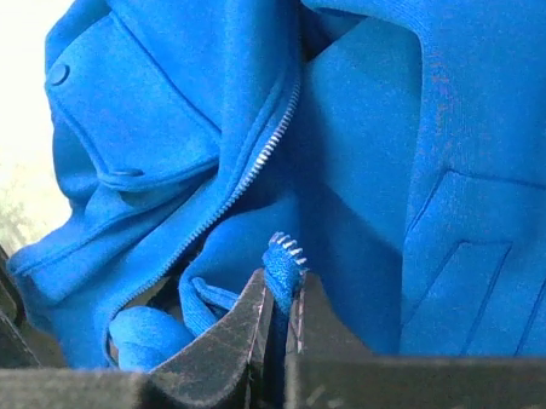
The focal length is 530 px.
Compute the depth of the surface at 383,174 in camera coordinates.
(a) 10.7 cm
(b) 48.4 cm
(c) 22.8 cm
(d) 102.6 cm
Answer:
(c) 22.8 cm
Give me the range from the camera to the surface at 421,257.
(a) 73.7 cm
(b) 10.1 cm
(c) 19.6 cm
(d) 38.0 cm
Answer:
(c) 19.6 cm
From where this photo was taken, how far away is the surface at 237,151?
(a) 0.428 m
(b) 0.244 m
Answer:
(b) 0.244 m
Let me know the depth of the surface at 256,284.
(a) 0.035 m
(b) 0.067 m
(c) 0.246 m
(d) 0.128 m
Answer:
(d) 0.128 m
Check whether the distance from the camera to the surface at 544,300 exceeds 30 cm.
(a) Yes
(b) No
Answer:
(b) No
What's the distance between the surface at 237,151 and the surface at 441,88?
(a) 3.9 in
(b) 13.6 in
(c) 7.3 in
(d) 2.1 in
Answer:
(a) 3.9 in
